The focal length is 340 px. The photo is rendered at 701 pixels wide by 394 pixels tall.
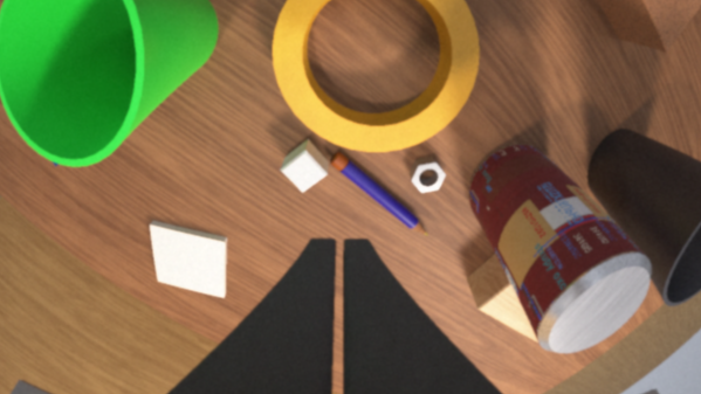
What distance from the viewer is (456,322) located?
302 mm

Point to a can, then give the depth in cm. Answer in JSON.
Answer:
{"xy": [557, 249], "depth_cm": 13.1}

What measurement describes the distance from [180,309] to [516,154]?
1.020 ft

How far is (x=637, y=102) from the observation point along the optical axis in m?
0.19

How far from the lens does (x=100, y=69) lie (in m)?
0.14

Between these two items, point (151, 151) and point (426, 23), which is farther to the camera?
point (151, 151)

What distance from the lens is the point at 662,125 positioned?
20.1 cm

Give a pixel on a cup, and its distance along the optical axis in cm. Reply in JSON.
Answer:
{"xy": [93, 61], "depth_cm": 13.2}

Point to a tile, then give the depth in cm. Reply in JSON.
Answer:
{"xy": [190, 258], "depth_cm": 24.8}

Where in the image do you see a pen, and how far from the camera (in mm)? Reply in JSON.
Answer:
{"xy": [376, 192], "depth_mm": 217}

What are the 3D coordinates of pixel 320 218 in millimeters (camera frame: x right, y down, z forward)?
(-21, 15, 238)

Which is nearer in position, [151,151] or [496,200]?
[496,200]

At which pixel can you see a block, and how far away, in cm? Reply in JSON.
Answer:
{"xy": [304, 166], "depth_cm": 19.6}

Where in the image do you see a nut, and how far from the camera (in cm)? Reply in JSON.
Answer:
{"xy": [430, 181], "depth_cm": 22.0}

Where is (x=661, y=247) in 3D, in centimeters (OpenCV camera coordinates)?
(17.3, 2.8, 13.5)

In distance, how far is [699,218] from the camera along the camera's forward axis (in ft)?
0.36

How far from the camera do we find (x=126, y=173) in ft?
0.71

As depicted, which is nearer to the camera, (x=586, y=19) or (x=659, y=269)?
(x=659, y=269)

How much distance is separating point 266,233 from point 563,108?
8.96 inches

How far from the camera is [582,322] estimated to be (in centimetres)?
12.3

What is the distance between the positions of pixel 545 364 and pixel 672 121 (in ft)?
1.08

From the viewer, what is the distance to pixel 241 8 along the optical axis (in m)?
0.17

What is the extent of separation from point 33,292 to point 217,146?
1.416 feet
